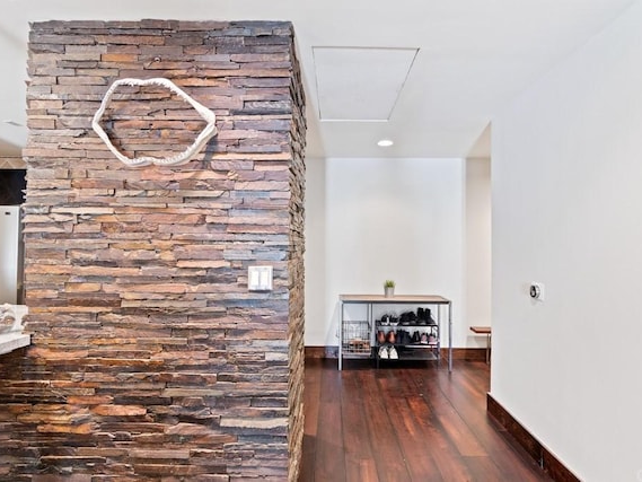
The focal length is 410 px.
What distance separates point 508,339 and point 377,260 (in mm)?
2050

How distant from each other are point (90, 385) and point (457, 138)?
11.4ft

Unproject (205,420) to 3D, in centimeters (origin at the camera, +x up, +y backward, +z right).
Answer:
(-82, -187, -53)

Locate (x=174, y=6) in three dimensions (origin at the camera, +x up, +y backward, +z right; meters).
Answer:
(1.03, -1.80, -0.64)

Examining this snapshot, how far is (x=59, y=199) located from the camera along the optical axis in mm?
1921

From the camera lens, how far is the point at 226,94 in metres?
1.90

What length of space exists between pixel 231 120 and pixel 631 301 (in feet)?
6.29

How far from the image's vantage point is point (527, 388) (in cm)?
252

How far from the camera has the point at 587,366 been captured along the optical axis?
195 centimetres

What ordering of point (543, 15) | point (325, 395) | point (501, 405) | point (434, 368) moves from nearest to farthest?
1. point (543, 15)
2. point (501, 405)
3. point (325, 395)
4. point (434, 368)

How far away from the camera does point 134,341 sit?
190cm

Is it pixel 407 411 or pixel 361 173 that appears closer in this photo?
pixel 407 411

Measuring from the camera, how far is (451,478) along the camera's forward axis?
7.24ft

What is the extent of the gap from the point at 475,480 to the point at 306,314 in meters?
2.73

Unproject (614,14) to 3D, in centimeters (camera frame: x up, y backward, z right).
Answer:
(100, -175, 129)

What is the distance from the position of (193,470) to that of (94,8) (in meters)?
2.12

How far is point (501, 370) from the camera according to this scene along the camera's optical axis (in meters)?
2.91

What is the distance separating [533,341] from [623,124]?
4.39 ft

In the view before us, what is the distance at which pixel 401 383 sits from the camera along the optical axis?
3792 millimetres

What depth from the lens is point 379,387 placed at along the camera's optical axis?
3675mm

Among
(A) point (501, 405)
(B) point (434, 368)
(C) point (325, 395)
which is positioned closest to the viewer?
(A) point (501, 405)

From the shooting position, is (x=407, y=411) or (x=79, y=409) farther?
(x=407, y=411)
